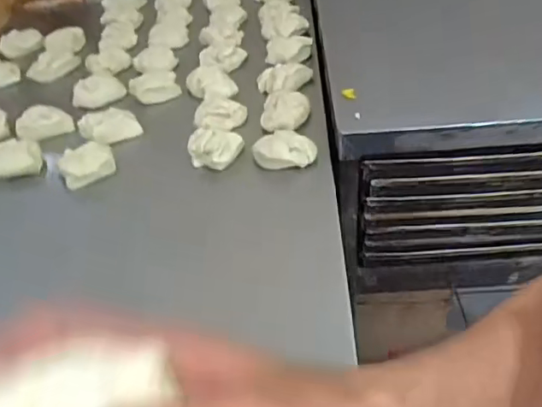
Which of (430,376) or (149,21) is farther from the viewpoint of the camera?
(149,21)

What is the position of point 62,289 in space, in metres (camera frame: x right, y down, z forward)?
(-0.412, 0.170, 1.102)

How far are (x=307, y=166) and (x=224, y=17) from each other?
0.533 meters

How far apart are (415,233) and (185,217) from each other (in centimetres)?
44.5

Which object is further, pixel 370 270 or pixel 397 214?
pixel 370 270

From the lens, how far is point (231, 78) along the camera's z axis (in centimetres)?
112.9

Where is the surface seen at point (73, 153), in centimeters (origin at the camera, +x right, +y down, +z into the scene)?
(-34.0, -8.6, 96.1)

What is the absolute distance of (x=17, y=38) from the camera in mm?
1253

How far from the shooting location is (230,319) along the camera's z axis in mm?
1194

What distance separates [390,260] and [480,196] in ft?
0.734

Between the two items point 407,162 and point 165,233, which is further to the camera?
point 165,233

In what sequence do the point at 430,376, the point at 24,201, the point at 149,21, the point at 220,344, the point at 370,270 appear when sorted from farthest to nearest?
1. the point at 149,21
2. the point at 370,270
3. the point at 24,201
4. the point at 430,376
5. the point at 220,344

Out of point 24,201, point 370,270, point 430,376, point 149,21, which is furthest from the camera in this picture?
point 149,21

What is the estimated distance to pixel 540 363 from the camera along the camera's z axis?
0.297 m

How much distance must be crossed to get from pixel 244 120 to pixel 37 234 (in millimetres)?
448

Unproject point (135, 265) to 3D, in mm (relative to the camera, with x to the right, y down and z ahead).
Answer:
(-276, 126, 1134)

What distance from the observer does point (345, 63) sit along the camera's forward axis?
1502 mm

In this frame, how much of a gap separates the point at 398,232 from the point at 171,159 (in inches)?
17.80

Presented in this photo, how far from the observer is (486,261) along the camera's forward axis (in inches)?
43.56

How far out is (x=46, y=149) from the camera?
1049mm

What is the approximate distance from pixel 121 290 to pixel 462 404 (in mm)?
966

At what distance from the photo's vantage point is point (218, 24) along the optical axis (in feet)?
4.181

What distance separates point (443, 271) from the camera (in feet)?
3.712
